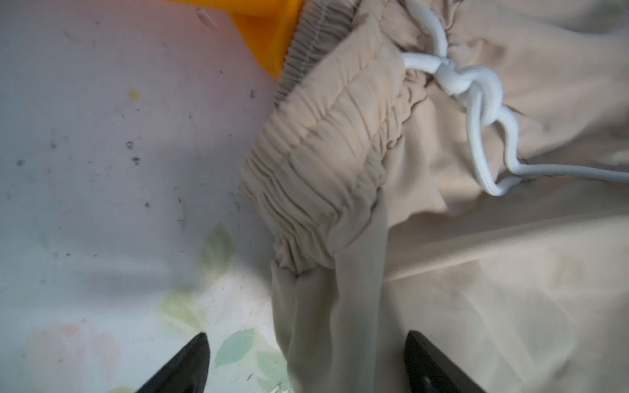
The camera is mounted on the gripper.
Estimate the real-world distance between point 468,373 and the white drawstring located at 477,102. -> About 5.0 in.
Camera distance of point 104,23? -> About 3.5 in.
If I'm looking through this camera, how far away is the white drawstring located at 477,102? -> About 4.2 in.
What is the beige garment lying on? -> It is lying on a white surface with printed leaves.
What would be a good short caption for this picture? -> Beige drawstring garment beside a gripper
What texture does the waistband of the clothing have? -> Gathered and ribbed
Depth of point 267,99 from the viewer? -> About 4.3 in.
